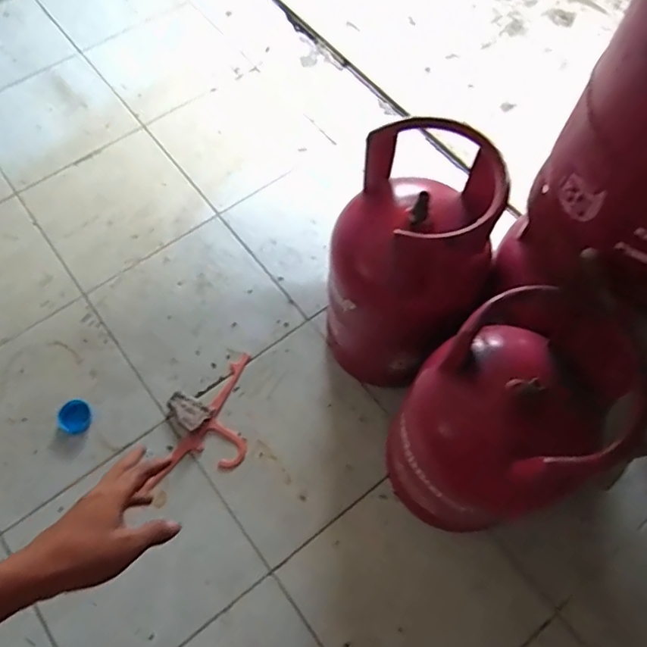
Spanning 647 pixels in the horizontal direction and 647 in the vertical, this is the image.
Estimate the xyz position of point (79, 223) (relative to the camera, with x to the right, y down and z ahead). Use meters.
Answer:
(-0.677, -0.278, 1.541)

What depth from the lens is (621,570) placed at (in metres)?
1.13

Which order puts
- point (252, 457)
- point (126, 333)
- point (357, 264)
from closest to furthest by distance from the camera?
point (357, 264), point (252, 457), point (126, 333)

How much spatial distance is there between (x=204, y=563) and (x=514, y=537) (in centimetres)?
64.9

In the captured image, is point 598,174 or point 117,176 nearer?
point 598,174

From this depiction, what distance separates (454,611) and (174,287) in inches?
38.67

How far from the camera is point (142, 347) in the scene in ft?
4.46

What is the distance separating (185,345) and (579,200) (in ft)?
3.10

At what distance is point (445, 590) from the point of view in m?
1.14

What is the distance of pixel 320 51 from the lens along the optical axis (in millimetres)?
1829

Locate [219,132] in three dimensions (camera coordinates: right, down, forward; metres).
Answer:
(-0.307, -0.564, 1.638)

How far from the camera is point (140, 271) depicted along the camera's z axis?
4.806ft

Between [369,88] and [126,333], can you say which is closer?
[126,333]

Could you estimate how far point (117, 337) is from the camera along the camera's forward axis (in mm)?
1379

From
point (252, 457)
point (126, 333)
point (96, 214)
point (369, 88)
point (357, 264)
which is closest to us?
point (357, 264)

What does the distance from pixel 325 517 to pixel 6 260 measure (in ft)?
3.49

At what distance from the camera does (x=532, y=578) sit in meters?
1.13

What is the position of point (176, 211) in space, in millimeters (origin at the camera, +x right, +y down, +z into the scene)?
(-405, -309, 1536)

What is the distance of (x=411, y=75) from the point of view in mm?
1810

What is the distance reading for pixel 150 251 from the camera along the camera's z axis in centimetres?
149.1

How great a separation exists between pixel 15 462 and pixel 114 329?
0.37m

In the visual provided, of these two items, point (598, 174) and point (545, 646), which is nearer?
point (598, 174)

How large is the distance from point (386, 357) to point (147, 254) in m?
0.72
